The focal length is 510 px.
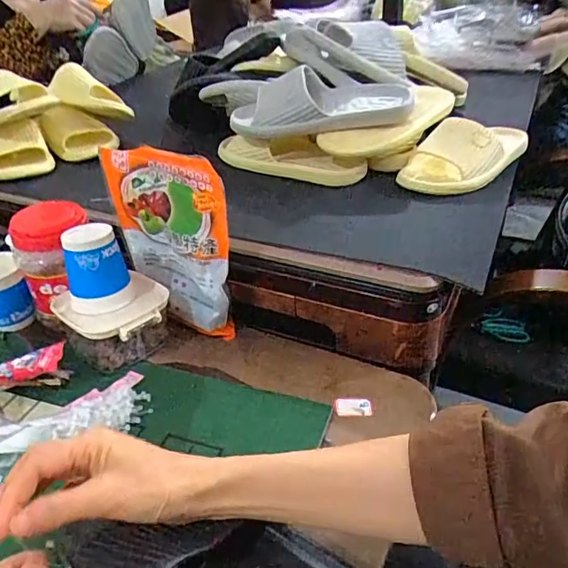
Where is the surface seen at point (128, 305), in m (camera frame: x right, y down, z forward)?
(-0.176, 0.024, 0.574)

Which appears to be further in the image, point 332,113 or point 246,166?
point 246,166

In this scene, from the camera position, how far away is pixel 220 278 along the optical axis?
579mm

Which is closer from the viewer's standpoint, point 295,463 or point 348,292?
point 295,463

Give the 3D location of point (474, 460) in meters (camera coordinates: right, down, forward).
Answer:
(0.116, 0.107, 0.309)

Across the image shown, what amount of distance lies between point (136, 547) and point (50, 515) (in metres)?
0.061

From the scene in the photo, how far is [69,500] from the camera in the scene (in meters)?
0.320

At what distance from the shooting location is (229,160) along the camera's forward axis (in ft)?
2.641

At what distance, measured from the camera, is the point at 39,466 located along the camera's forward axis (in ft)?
1.061

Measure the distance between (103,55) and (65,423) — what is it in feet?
3.348

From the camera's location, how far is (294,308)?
1.993 feet

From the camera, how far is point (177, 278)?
62.9 centimetres

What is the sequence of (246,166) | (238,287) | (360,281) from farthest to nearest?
(246,166) → (238,287) → (360,281)

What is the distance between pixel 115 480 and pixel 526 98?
1.177 meters

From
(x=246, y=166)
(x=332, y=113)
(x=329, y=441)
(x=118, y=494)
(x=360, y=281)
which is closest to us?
(x=118, y=494)

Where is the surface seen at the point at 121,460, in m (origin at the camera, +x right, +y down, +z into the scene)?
(-0.107, 0.116, 0.336)

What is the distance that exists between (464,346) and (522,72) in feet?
2.201

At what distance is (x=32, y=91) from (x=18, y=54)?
0.337 metres

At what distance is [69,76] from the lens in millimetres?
831

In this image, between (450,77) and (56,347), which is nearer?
(56,347)

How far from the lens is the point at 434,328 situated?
0.544 meters

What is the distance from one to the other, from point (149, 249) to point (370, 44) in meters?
0.471

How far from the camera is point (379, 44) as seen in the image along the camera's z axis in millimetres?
811
